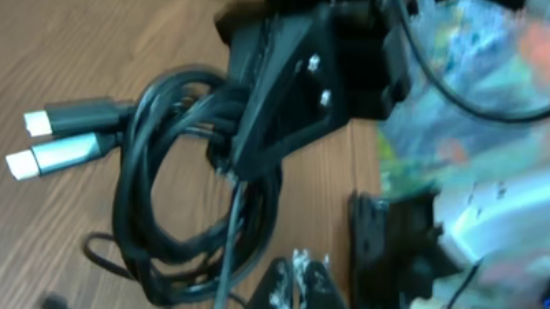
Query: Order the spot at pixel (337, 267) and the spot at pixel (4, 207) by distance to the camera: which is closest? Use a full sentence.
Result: Between the spot at pixel (337, 267) and the spot at pixel (4, 207), the one that comes first in depth is the spot at pixel (4, 207).
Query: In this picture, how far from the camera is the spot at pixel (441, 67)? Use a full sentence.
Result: The spot at pixel (441, 67) lies at roughly 38.0 in from the camera.
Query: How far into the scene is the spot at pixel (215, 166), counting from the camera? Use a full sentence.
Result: The z-distance from the camera to the spot at pixel (215, 166) is 7.9 in.
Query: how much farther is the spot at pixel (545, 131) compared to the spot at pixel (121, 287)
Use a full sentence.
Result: From the viewpoint, the spot at pixel (545, 131) is farther than the spot at pixel (121, 287) by approximately 23.0 in.
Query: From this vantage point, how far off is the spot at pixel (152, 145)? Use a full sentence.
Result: The spot at pixel (152, 145) lies at roughly 6.6 in from the camera.
